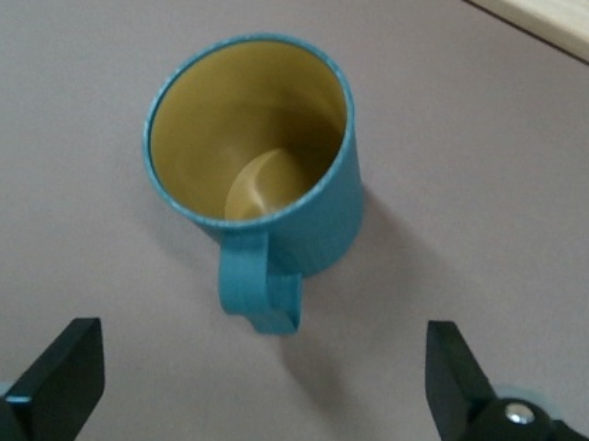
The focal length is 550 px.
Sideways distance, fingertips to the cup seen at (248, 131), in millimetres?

16mm left.

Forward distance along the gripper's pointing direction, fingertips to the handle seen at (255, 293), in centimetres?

3.4cm.

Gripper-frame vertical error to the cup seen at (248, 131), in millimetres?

58mm up.

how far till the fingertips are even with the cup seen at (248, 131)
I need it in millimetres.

130mm.

